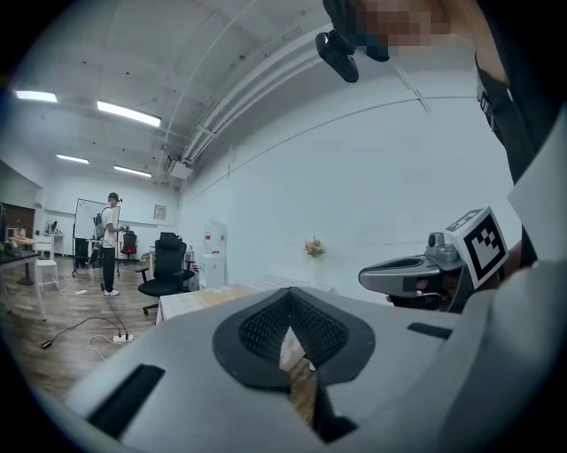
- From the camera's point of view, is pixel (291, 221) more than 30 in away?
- Yes.
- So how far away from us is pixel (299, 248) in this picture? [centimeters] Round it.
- 108 cm.
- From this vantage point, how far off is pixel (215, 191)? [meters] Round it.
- 2.22 m.
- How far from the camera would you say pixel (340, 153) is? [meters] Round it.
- 0.95 m.
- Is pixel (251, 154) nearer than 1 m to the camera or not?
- No.
